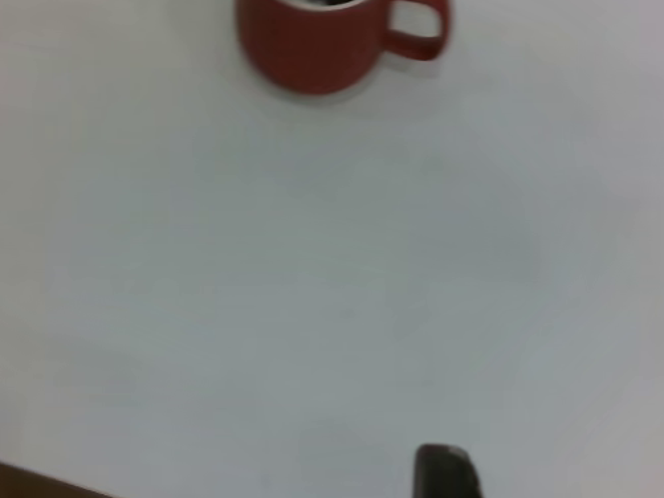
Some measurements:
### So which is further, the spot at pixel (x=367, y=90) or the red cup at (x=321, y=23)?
the spot at pixel (x=367, y=90)

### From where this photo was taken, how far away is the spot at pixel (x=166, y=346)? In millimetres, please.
445 mm

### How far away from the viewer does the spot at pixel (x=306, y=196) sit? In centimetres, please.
48.2 cm

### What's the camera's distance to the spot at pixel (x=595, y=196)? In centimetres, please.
50.2 cm

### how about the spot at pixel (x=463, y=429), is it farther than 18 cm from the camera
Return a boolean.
true

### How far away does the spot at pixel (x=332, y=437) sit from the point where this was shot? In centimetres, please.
44.0 cm

